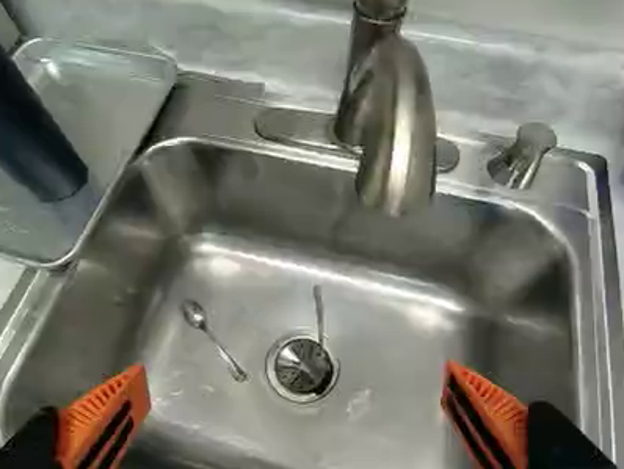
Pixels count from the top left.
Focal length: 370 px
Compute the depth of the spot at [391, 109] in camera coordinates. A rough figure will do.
10in or so.
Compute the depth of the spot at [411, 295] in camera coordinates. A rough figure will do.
24in or so.
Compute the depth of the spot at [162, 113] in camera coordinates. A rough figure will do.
20in or so.
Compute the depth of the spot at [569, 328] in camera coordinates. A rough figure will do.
16in or so.
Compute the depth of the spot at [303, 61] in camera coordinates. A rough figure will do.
20in or so.
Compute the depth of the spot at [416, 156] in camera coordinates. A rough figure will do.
9in or so.
